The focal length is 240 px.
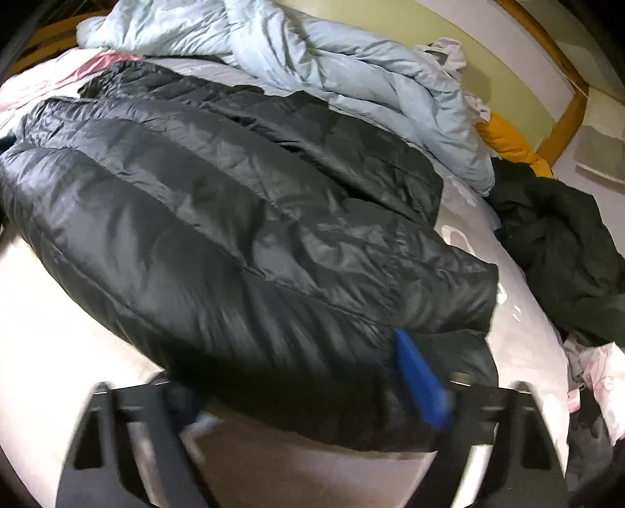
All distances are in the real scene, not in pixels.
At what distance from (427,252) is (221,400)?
0.447 ft

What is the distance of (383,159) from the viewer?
231 mm

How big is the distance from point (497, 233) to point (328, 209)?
0.506 meters

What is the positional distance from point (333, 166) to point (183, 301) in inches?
5.06

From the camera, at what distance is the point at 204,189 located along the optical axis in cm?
11.5

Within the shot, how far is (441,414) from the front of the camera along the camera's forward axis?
58 mm

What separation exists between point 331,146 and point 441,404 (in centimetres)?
21.9

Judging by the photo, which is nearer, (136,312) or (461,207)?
(136,312)

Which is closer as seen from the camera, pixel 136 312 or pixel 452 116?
pixel 136 312

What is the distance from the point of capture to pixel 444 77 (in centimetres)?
43.4

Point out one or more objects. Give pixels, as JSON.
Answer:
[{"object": "white bed sheet", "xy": [59, 305]}]

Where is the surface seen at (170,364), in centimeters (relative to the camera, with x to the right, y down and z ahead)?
(-5.8, 4.3, 8.0)

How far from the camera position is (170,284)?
0.275 ft

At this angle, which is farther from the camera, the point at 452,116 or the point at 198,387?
the point at 452,116

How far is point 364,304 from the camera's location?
11.4 cm

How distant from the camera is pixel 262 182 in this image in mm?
133

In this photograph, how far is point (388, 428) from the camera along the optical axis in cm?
8.7

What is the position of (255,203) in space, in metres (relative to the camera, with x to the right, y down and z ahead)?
(-0.031, -0.032, 0.127)
